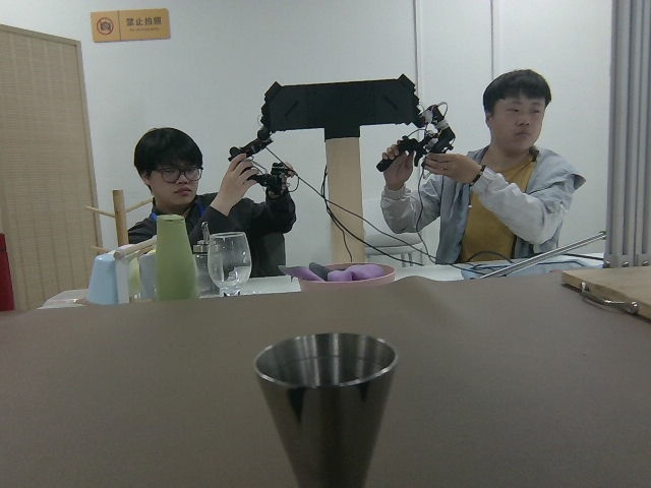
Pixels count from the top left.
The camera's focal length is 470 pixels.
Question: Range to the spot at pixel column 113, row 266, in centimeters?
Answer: 86.5 cm

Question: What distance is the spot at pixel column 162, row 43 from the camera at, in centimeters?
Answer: 247.7 cm

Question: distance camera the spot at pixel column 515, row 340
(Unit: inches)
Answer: 19.8 in

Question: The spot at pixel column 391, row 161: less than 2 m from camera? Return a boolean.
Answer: True

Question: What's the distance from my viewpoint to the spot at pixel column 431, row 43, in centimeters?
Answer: 255.4 cm

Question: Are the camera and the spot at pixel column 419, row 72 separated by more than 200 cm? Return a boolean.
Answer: True

